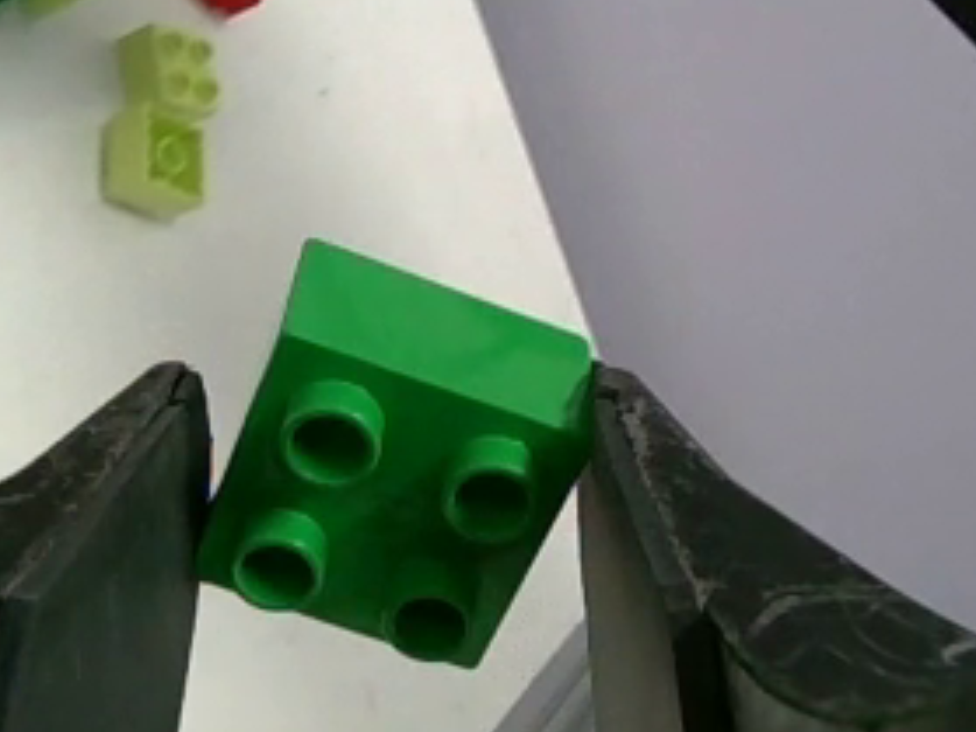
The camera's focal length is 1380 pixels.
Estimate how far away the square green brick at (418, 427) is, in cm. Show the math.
Real size ≈ 3.6 cm
Opposite edges: (348, 628), (466, 295)
Size in the image = √((466 - 348)² + (628 - 295)²) = 353 px
Distance from the camera = focal length × real size / size in the image = 1380 × 3.6 / 353 = 14.1 cm
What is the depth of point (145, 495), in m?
0.11
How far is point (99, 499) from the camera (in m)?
0.10
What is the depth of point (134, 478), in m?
0.11
